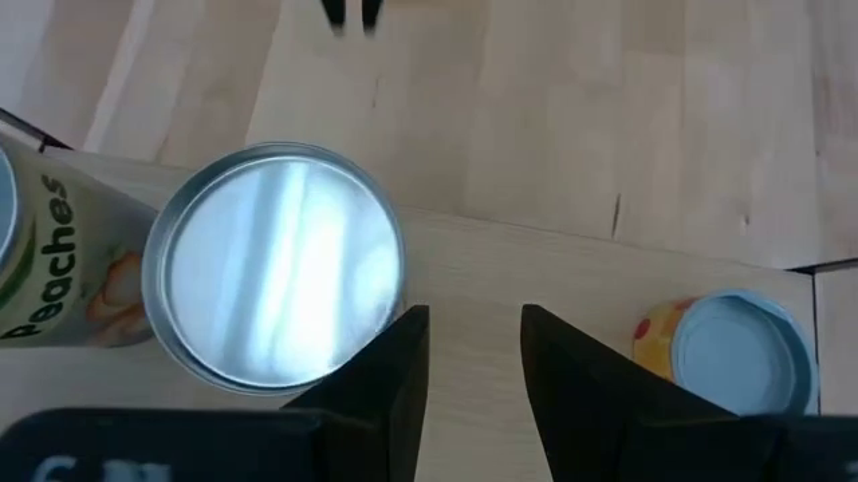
[request] what correction lines the end effector up with the silvery-topped can at (275, 268)? horizontal and vertical
Use millimetres. Leave out the unit. Use signs: + is left and up.
[reply] [+52, +10]
[request] find the forward offset of the silvery-topped can at (275, 268) from the fingertips along the approach axis
Use millimetres. Leave out the unit.
[reply] 11
